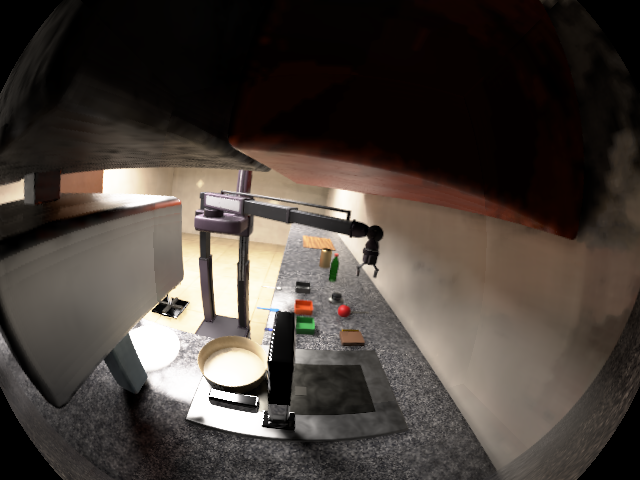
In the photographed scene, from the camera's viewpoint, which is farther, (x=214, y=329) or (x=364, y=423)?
(x=214, y=329)

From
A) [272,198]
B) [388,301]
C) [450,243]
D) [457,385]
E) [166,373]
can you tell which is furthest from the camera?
[388,301]

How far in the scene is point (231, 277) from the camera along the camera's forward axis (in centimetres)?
326.6

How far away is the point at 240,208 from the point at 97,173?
357.9 centimetres

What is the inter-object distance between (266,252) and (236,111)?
4.78 meters

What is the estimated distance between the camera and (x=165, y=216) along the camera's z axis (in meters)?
0.40

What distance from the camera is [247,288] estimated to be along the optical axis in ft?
5.64

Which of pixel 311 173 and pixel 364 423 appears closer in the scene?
pixel 311 173

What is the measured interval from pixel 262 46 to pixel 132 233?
0.38 m

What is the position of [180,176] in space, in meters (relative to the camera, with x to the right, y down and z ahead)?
(-3.862, -1.758, 4.812)

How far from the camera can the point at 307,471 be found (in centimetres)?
31.9

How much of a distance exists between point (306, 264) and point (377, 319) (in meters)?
0.90

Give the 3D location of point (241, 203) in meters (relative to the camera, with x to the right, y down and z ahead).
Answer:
(-0.442, -0.205, 1.126)

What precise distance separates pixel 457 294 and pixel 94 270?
1.07m

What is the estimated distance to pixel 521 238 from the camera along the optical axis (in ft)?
1.46

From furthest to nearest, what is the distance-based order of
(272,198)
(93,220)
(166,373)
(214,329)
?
(214,329) → (272,198) → (166,373) → (93,220)

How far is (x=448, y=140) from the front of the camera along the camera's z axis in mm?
169

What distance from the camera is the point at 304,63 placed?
14.2 cm

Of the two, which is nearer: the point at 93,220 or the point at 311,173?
the point at 93,220

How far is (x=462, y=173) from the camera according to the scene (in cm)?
17.8

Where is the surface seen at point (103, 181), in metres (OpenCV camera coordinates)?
(-3.925, -1.061, 2.292)

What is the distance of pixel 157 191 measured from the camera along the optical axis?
4.18 metres

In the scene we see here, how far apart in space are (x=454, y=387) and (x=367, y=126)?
94.4cm
